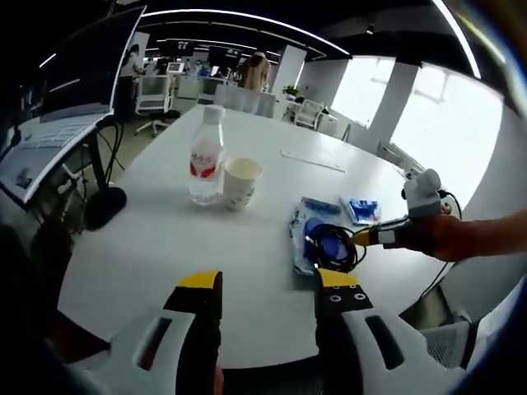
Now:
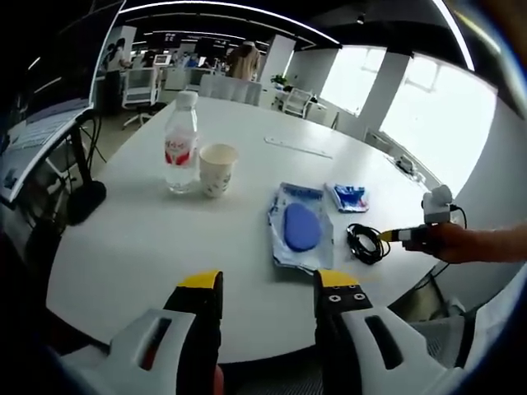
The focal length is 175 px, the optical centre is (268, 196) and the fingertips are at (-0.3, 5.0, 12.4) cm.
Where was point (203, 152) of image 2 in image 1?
[228, 166]
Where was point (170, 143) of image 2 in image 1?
[197, 156]
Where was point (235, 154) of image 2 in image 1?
[259, 169]
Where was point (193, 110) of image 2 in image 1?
[220, 125]
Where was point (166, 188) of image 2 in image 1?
[189, 198]
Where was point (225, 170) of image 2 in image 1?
[249, 185]
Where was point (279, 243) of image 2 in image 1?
[300, 254]
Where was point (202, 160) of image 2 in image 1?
[228, 174]
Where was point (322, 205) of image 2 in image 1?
[340, 220]
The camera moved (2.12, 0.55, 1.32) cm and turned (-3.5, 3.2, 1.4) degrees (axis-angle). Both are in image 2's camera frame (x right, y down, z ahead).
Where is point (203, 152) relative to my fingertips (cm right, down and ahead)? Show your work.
Match in image 1: (228, 166)
Lens distortion: too large to triangulate
Depth: about 26.8 cm
Right of the camera: about -10.8 cm
Down from the camera: about -7.3 cm
From the fingertips = (right, down, depth) - fingertips = (-10.8, -7.3, 26.8) - (-0.3, 5.0, 12.4) = (-10.5, -12.3, 14.4) cm
Between the fingers? no
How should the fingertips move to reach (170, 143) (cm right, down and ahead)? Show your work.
Match in image 1: (197, 156)
Lens distortion: too large to triangulate
Depth: about 21.6 cm
Right of the camera: about -14.2 cm
Down from the camera: about -7.7 cm
From the fingertips = (right, down, depth) - fingertips = (-14.2, -7.7, 21.6) - (-0.3, 5.0, 12.4) = (-13.9, -12.7, 9.2) cm
Between the fingers? no
